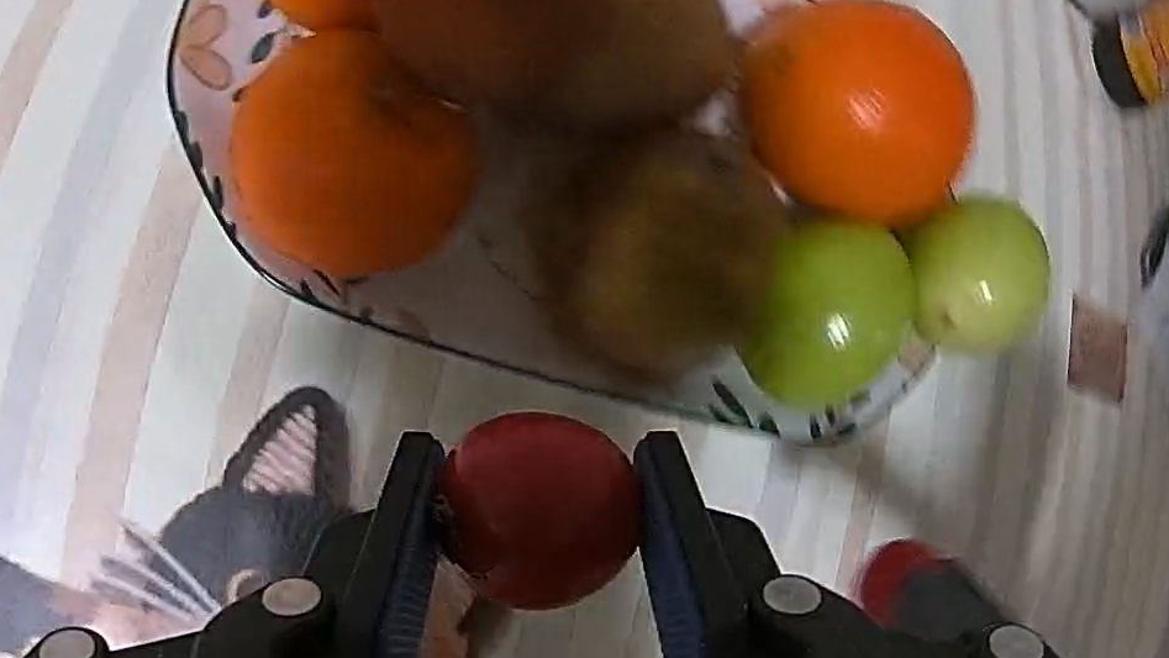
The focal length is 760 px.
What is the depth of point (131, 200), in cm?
19.6
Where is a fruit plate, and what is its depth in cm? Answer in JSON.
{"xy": [469, 299], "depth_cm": 21.0}
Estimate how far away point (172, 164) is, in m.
0.201
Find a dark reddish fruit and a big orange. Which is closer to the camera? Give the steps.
Dark reddish fruit: pixel (538, 494), depth ≈ 10.4 cm
Big orange: pixel (853, 87), depth ≈ 19.7 cm
Compare the depths: 10.4 < 19.7
Closer: dark reddish fruit
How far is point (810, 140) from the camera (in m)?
0.206
